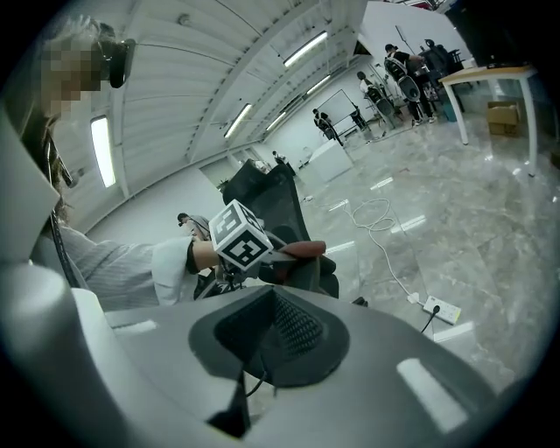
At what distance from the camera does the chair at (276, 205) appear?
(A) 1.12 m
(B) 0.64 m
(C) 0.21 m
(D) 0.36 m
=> (B) 0.64 m
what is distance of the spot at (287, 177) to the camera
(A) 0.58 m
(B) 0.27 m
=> (A) 0.58 m
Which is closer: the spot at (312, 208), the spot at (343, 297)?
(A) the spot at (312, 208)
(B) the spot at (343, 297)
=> (B) the spot at (343, 297)
